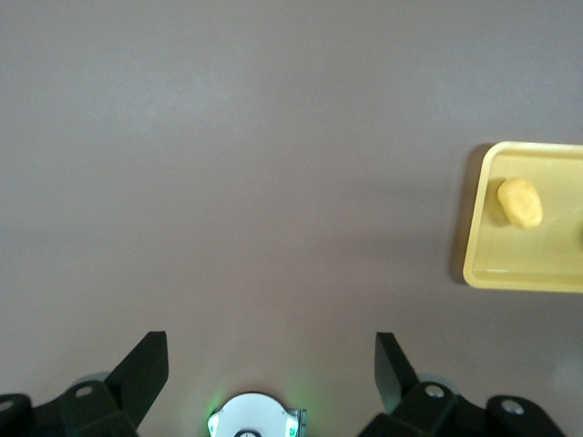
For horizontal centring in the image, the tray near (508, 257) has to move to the left.
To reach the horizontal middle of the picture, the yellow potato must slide left.
